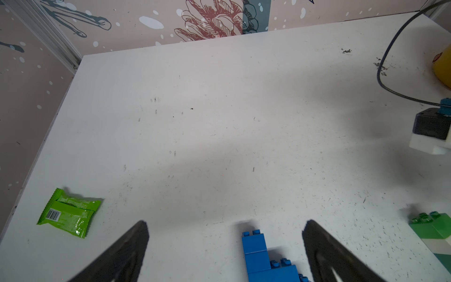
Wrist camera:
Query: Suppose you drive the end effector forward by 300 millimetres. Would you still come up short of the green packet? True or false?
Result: false
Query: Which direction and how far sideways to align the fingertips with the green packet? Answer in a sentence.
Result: That's 255 millimetres to the left.
